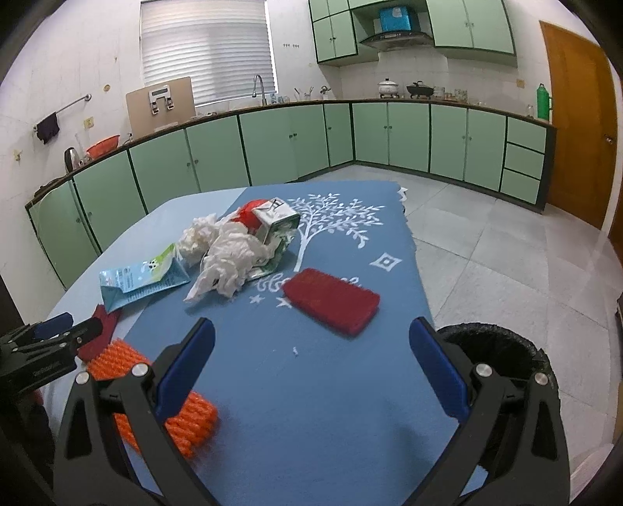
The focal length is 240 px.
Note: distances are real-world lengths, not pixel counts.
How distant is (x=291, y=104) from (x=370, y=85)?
1.346m

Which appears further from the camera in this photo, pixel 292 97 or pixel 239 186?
pixel 292 97

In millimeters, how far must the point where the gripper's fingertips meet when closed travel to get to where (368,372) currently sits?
59

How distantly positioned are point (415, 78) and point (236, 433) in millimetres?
3000

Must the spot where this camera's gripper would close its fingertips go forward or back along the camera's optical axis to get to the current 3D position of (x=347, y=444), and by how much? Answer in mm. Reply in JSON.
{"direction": "back", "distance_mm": 25}

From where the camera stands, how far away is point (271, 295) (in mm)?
220

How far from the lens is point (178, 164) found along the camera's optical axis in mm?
1384

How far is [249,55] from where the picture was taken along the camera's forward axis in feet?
5.695

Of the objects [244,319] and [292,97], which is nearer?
[244,319]

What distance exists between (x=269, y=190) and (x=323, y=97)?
2754 mm

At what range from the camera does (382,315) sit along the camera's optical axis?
0.605ft

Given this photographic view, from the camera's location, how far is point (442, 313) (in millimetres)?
764

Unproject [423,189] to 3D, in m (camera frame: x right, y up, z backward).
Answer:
(0.915, 0.544, -1.784)

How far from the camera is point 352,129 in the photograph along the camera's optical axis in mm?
2381

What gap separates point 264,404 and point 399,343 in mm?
105

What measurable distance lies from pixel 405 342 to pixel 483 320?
2.596 ft

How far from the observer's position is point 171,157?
4.366 ft

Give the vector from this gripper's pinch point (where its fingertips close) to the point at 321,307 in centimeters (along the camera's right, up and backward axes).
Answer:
(0.5, -0.5, -5.6)

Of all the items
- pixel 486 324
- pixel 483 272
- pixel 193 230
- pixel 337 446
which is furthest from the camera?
pixel 483 272

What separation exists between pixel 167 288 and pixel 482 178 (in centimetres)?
224.3

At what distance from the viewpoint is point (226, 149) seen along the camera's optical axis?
1.588 m

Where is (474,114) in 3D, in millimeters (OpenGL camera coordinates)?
(1331, 1159, -1370)

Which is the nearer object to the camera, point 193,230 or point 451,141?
point 193,230

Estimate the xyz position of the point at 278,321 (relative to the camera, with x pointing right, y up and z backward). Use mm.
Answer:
(-29, -56, -194)

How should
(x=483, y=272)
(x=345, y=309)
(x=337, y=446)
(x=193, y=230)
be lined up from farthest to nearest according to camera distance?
(x=483, y=272) > (x=193, y=230) > (x=345, y=309) > (x=337, y=446)

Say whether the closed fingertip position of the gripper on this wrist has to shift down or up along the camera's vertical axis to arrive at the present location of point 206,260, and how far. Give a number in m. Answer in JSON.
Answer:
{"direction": "up", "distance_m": 0.031}

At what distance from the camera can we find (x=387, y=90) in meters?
2.002
